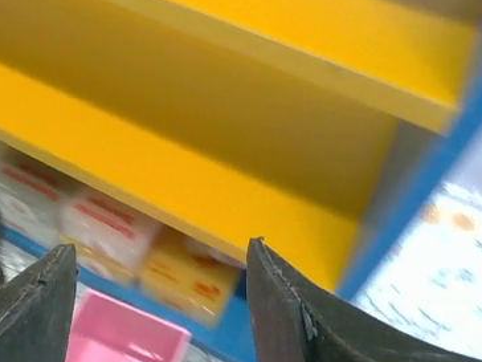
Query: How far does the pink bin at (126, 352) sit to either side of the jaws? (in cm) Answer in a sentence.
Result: For the fingers to line up with the pink bin at (126, 352), the hand should shift 2.8cm to the left.
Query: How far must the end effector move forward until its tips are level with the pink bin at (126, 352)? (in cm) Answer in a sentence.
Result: The axial distance from the jaws to the pink bin at (126, 352) is 7.5cm.
